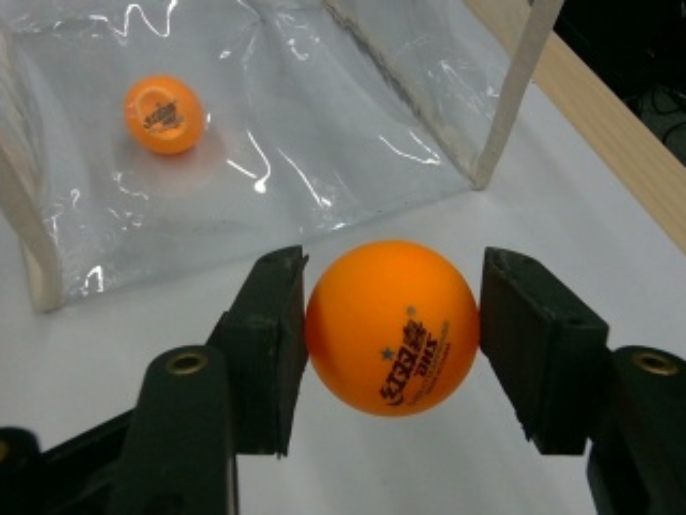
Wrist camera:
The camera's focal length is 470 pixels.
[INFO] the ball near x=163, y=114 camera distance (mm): 240
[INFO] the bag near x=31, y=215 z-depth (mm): 155
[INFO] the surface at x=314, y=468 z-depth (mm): 193
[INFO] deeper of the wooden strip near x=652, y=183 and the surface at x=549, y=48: surface at x=549, y=48
